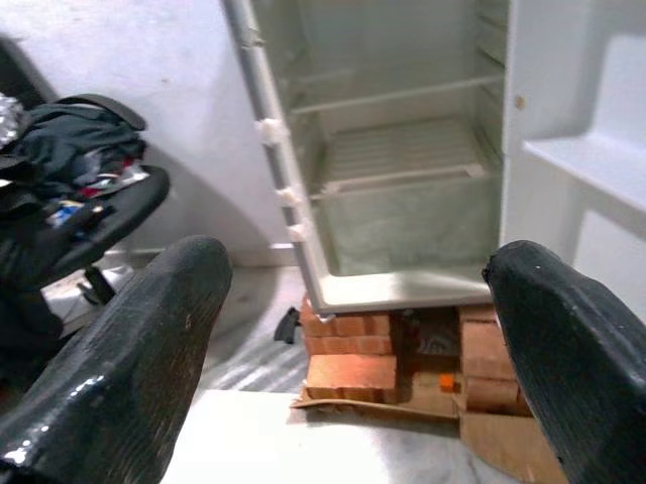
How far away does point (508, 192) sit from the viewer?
0.538 meters

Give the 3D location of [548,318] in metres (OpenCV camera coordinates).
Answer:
(0.042, 0.015, 0.074)

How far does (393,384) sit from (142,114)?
3.211 feet

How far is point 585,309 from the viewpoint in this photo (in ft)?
0.220

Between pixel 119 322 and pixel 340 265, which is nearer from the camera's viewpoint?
pixel 119 322

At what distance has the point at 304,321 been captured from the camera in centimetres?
91.2

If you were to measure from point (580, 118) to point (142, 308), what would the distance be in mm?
534

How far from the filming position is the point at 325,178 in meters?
0.804

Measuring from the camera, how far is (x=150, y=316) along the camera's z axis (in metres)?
0.065

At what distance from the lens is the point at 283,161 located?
2.211ft

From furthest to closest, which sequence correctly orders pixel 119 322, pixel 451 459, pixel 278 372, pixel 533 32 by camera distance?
pixel 278 372
pixel 451 459
pixel 533 32
pixel 119 322

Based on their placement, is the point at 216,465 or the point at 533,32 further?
the point at 216,465

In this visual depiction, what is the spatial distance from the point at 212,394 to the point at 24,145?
2.372 ft

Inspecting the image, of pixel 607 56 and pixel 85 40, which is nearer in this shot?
pixel 607 56

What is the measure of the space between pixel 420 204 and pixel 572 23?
0.421 m

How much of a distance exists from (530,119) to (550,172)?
0.228ft

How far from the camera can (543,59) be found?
1.437 ft

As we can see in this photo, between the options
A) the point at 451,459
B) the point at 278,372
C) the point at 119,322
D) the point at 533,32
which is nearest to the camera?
the point at 119,322

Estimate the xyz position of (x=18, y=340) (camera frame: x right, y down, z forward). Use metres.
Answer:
(-0.662, 0.229, 0.884)

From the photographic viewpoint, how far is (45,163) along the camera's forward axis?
91.0 centimetres

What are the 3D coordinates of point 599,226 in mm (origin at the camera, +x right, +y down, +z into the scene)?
(338, -12, 490)

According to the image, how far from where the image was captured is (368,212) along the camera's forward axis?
0.822m

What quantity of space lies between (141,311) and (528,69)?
1.640 ft
